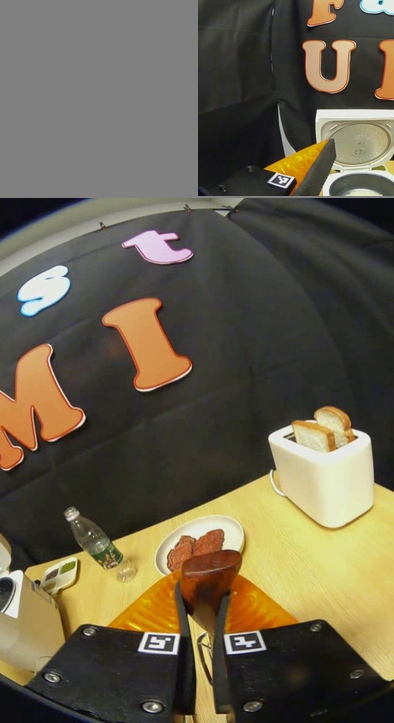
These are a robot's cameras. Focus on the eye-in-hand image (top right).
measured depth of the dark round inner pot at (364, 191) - 15.6in
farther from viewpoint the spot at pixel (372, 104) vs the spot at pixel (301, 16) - the spot at pixel (301, 16)
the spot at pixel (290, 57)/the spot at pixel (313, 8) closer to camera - the spot at pixel (313, 8)
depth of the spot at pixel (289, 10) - 33.5in
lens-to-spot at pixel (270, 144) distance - 39.2in
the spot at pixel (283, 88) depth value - 38.8in
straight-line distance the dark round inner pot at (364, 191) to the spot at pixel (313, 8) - 40.4in
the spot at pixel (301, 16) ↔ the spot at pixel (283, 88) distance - 20.4in
